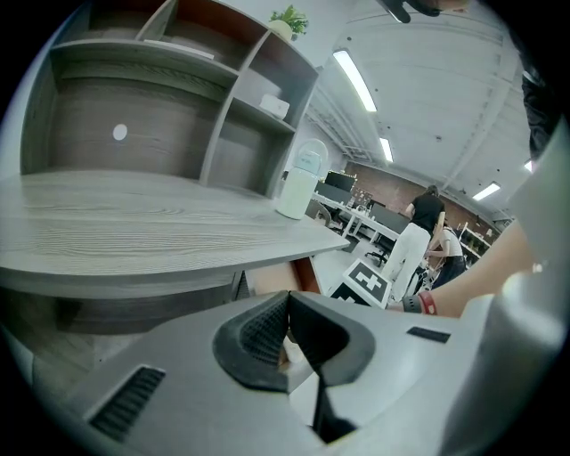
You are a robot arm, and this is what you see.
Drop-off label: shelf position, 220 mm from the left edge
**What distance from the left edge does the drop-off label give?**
The label gives 220 mm from the left edge.

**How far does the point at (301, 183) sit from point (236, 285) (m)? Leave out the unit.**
0.264

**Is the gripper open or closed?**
It looks slightly open

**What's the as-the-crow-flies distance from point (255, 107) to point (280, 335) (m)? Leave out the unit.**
0.478

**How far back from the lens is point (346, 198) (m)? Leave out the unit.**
2.087

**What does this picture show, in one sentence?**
A fisheye view from a gripper beside a grey wood-grain desk with built-in shelves, with people standing near workstations in an office-like room behind it.

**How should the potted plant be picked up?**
Gently, by its pot

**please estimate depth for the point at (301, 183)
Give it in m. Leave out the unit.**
0.321

